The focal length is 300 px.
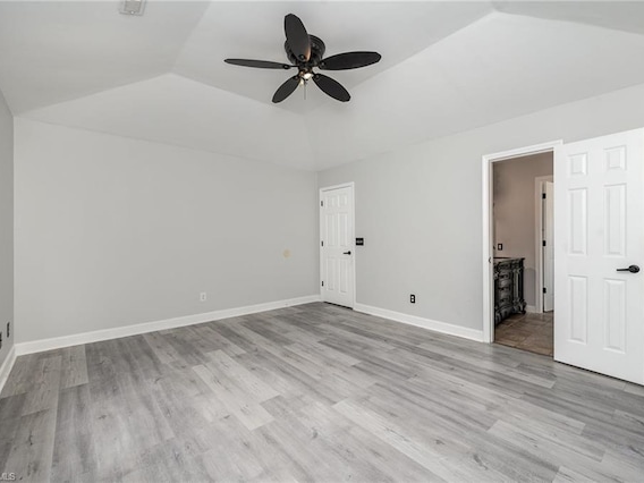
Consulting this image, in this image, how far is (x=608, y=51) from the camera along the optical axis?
7.53 feet

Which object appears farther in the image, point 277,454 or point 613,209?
point 613,209

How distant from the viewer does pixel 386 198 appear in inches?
178

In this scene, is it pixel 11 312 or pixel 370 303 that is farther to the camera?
pixel 370 303

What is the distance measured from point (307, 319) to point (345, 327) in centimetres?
68

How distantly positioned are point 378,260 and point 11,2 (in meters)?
4.28

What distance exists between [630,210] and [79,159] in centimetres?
559

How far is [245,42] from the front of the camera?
8.56ft

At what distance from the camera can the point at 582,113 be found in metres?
2.75

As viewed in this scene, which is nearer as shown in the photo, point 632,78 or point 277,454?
point 277,454

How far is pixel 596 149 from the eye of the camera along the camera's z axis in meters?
2.62

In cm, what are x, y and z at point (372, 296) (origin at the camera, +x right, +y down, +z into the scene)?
(80, 87, 475)

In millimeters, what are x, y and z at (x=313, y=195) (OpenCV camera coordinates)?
(-152, -872, 5784)

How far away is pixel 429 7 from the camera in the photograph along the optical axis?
223 centimetres

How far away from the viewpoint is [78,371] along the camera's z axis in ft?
9.40

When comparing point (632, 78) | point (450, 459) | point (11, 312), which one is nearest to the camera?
point (450, 459)

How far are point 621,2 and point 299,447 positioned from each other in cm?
346

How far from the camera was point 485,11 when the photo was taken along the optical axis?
229 centimetres

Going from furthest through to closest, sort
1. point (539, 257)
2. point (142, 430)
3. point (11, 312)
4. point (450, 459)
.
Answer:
point (539, 257)
point (11, 312)
point (142, 430)
point (450, 459)

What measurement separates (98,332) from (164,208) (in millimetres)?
1709

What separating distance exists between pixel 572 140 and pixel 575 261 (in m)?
1.15

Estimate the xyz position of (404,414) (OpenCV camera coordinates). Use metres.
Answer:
(0.57, 1.19, 2.07)

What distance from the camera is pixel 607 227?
2.59 m
